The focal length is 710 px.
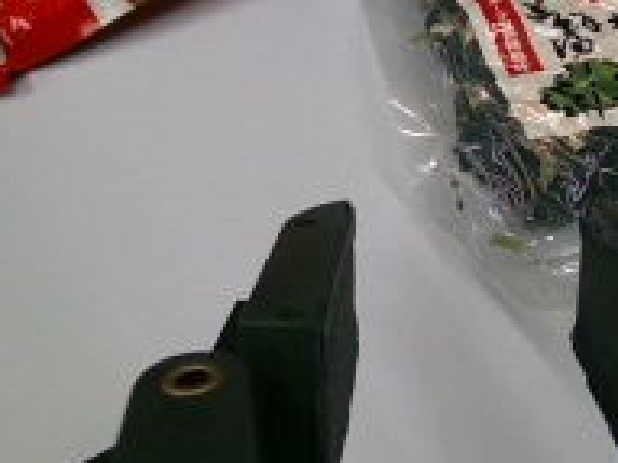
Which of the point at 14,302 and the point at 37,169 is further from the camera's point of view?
the point at 37,169

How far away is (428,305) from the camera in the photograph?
21.4 centimetres

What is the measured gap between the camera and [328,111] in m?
0.278

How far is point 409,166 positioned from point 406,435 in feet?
0.323

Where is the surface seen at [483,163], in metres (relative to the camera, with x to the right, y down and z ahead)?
(0.057, -0.022, 0.223)

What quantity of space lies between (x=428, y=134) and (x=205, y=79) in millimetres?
111

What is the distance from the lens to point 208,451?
62 mm

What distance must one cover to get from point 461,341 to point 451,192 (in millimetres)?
48

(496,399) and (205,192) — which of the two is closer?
(496,399)

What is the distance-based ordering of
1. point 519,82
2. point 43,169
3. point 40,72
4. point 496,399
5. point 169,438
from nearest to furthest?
point 169,438, point 496,399, point 519,82, point 43,169, point 40,72

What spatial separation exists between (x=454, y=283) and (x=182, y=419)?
0.162 metres

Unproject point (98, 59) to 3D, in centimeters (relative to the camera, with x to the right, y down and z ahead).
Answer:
(-9.2, -7.7, 32.8)

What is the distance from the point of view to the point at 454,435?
18.8 centimetres

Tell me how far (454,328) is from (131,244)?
4.59 inches

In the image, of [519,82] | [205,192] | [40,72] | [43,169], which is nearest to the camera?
[519,82]

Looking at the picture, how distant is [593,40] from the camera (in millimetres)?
251

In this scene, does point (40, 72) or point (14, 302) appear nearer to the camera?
point (14, 302)

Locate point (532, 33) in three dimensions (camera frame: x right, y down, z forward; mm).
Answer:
(86, -76, 259)

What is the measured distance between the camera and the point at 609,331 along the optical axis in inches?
3.43

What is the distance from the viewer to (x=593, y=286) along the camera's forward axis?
0.094m

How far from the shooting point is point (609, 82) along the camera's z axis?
0.235 metres

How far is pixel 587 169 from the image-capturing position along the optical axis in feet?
0.707
